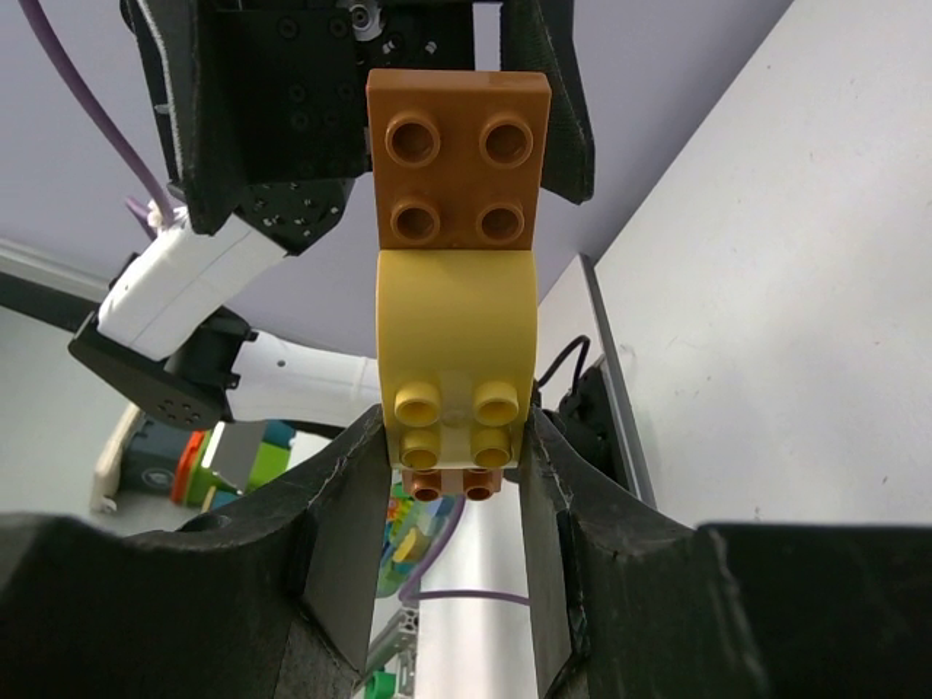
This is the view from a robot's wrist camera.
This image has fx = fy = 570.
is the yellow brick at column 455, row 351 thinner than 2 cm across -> No.
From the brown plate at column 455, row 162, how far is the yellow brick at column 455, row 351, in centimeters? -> 4
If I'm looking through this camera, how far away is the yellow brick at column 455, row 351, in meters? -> 0.11
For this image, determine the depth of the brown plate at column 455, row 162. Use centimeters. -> 10
